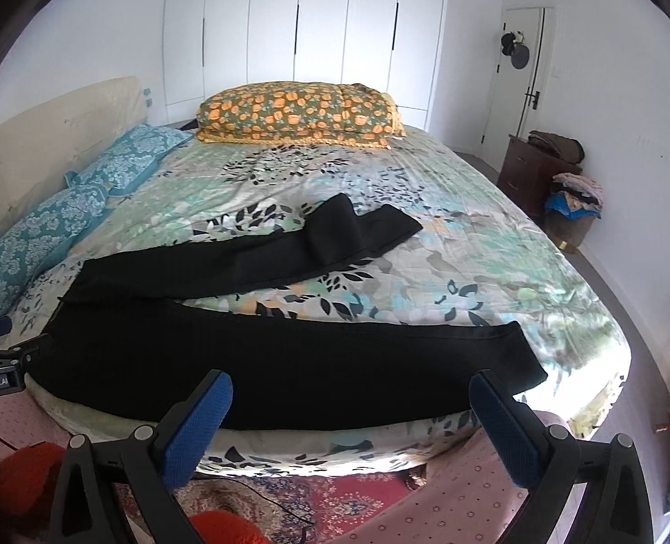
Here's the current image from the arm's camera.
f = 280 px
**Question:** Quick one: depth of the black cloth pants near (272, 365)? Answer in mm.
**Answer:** 356 mm

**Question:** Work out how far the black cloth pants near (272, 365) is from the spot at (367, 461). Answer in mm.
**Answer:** 188 mm

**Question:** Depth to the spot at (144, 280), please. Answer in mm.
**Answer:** 472 mm

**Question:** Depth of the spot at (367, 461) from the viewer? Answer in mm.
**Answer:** 316 mm

